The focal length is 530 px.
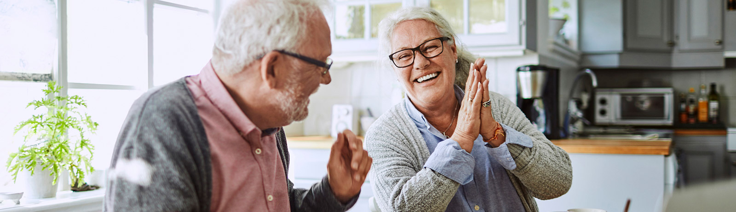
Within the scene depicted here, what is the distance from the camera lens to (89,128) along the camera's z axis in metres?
2.22

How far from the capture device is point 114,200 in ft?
2.32

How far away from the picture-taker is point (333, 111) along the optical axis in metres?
3.45

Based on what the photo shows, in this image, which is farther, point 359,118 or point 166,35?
point 359,118

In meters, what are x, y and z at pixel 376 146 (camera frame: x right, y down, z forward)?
(0.02, 0.11, 1.45)

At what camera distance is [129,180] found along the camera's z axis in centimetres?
69

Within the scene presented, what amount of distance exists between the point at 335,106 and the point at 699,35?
10.4ft

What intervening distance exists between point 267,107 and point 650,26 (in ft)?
14.5

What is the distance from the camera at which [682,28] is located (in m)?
4.46

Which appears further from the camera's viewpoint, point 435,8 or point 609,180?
point 435,8

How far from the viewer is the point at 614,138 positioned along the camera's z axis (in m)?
3.13

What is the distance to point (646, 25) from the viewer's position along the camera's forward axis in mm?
4430

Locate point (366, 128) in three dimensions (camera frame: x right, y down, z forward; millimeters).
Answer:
(-7, 143, 3318)

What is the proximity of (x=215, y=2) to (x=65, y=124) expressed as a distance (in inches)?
53.9

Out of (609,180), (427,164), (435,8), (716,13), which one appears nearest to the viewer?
(427,164)

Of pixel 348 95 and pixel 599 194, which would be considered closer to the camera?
pixel 599 194

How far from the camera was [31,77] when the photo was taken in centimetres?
213

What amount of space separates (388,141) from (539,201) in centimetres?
144

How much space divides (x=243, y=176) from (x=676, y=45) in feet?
15.4

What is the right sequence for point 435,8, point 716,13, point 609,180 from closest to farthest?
point 609,180 < point 435,8 < point 716,13

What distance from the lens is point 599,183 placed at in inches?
102

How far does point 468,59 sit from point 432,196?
575mm

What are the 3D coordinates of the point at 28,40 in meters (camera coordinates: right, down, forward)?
(-1.33, -0.26, 2.10)
